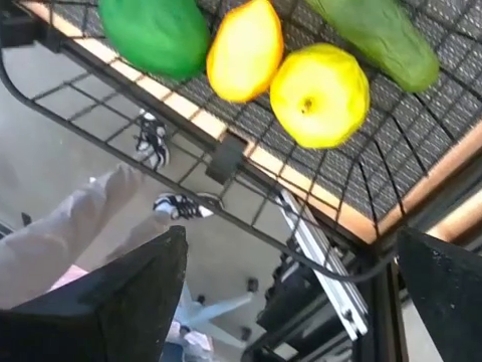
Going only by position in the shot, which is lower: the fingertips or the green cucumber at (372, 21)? The fingertips are lower in the shot.
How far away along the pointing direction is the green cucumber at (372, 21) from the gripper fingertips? 14.7 cm in the pointing direction.
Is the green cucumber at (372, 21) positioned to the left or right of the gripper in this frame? My answer: right.
